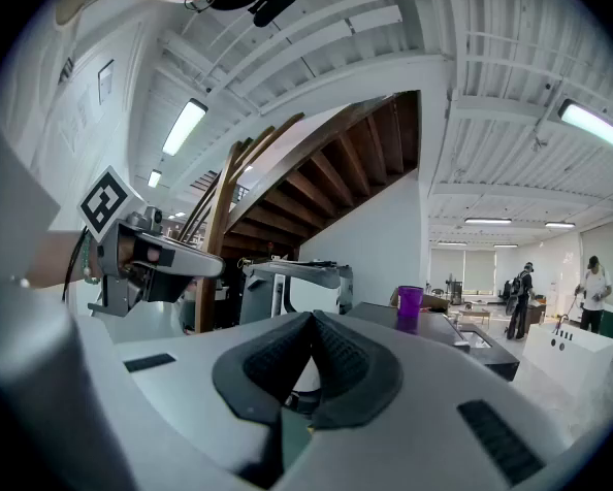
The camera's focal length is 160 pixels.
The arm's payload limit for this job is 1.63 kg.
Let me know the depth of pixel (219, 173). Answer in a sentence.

I'd estimate 177 centimeters.

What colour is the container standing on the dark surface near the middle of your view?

It is purple.

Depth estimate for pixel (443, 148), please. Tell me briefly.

Around 110 centimeters.

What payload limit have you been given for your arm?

My arm's payload limit is 1.63 kg.

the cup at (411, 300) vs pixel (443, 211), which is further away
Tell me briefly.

Pixel (443, 211).

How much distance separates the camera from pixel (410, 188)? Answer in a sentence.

Its depth is about 183 centimeters.

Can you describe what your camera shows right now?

I see a bright, open indoor room with white walls, a white beamed ceiling and long ceiling lights, and a wooden staircase rising in the middle. Dark gripper fingers are in the foreground, with a hand-held device carrying a black-and-white square marker on the left. A purple container sits on a dark surface, and people are standing in the background on the right.

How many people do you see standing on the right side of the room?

There are two people standing there.

